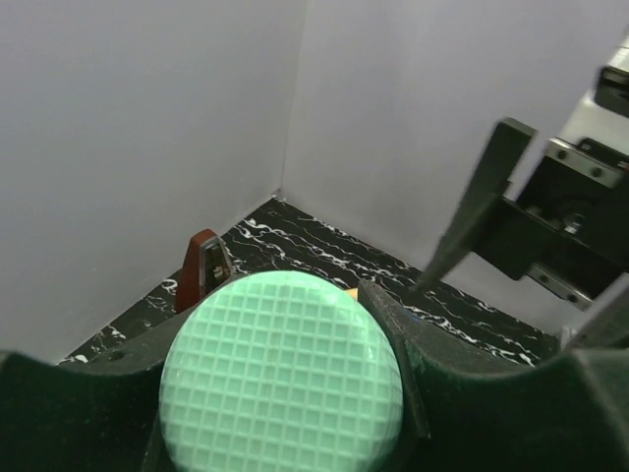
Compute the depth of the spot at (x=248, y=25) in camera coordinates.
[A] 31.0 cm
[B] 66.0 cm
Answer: [B]
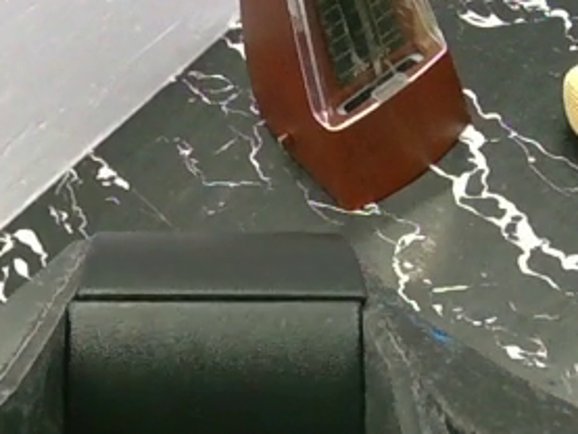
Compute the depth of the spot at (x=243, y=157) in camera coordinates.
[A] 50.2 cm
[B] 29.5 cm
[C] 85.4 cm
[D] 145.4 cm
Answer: [A]
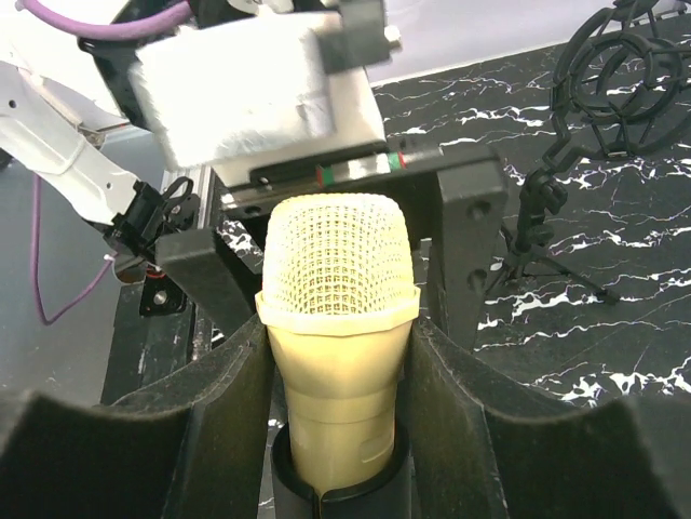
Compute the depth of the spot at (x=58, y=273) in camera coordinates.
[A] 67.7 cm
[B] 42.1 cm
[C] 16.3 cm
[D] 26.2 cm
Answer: [A]
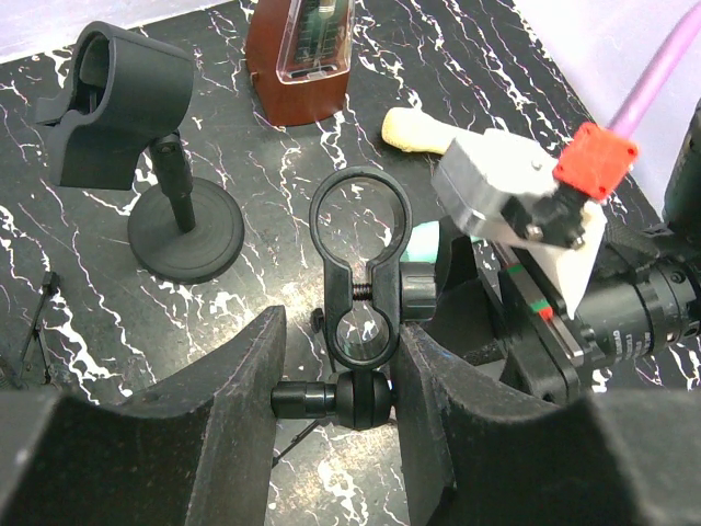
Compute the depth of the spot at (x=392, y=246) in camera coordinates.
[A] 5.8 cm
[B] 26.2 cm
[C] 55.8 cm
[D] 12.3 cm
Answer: [D]
